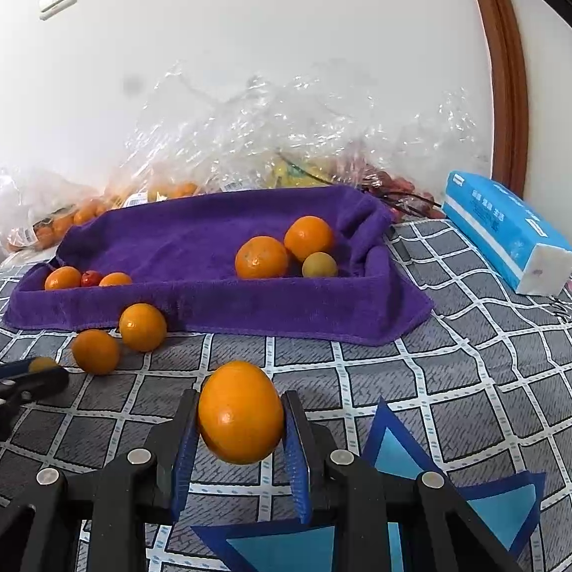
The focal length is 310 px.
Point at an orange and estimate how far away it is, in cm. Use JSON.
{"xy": [241, 417], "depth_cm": 9.7}
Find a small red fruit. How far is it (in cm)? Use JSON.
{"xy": [92, 277], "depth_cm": 27.3}
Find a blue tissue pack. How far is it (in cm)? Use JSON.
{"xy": [482, 219], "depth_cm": 22.0}
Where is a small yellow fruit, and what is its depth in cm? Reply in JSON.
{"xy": [319, 264], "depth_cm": 22.4}
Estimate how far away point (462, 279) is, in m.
0.209
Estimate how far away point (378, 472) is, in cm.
6.9
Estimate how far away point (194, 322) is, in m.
0.214
